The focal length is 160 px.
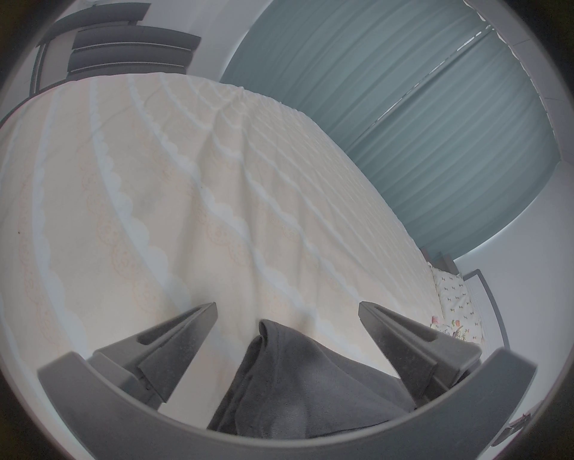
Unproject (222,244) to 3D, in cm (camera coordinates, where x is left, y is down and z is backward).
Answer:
(5.5, 1.2, -12.7)

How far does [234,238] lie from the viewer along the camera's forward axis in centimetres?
13.3

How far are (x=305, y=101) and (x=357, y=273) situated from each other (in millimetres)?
1679

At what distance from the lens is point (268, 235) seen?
16.9cm

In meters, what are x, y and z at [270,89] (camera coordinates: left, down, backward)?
(0.179, -1.539, -1.328)

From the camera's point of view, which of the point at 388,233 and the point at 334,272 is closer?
the point at 334,272

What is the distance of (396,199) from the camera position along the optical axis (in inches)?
50.71

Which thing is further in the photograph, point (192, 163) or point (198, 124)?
point (198, 124)

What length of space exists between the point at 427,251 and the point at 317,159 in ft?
5.980

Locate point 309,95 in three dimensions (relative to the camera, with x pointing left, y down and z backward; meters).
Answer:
(-0.222, -1.303, -1.210)

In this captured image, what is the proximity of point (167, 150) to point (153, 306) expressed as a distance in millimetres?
164

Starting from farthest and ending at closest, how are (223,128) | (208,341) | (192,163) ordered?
(223,128)
(192,163)
(208,341)

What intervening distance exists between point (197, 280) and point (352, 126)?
159.0 centimetres

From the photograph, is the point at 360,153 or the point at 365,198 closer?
the point at 365,198

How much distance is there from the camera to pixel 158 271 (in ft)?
0.283

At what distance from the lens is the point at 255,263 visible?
138mm

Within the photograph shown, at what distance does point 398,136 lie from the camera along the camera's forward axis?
3.406 ft

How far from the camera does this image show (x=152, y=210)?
0.102 m

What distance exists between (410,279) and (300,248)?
541 mm

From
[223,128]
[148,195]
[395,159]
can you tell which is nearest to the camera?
[148,195]

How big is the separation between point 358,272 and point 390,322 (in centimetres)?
20.8

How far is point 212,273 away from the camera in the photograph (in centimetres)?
11.1

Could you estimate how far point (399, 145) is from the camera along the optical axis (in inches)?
42.18
